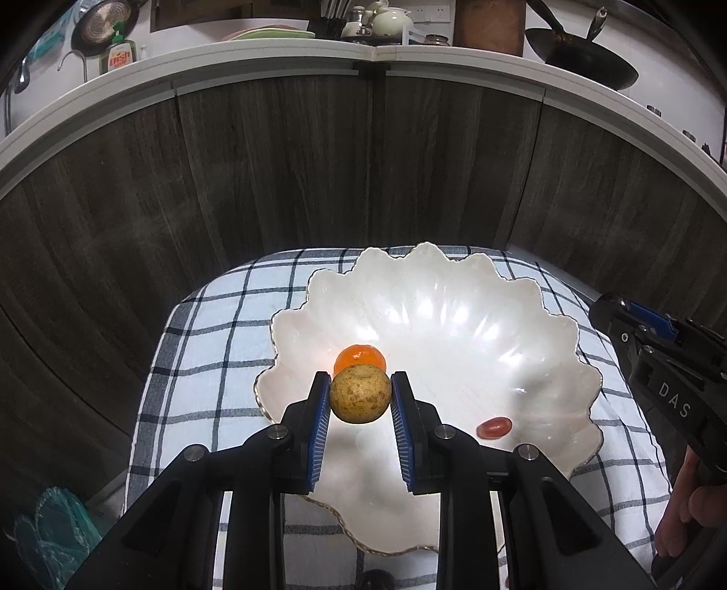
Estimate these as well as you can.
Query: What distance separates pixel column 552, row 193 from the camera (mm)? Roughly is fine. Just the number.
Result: 397
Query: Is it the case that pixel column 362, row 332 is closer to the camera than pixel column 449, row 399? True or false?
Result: False.
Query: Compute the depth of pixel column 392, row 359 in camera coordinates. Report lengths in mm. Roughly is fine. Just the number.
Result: 265
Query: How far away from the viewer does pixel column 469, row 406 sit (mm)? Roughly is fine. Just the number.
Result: 228
